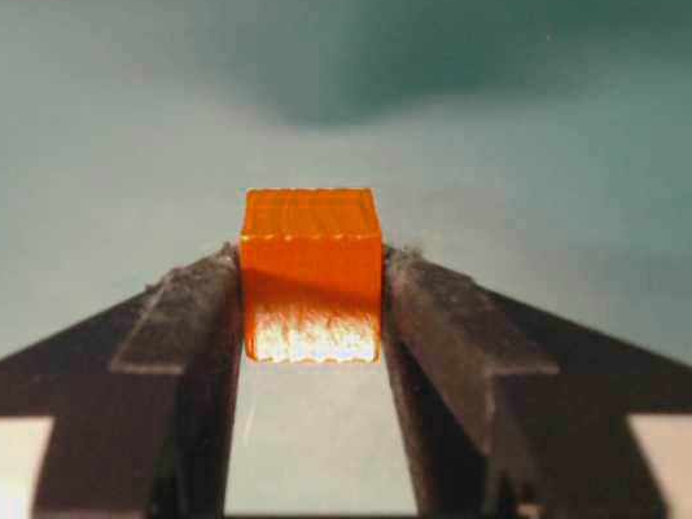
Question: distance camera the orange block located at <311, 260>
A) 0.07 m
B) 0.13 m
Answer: B) 0.13 m

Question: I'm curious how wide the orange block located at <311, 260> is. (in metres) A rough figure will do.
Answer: 0.02 m

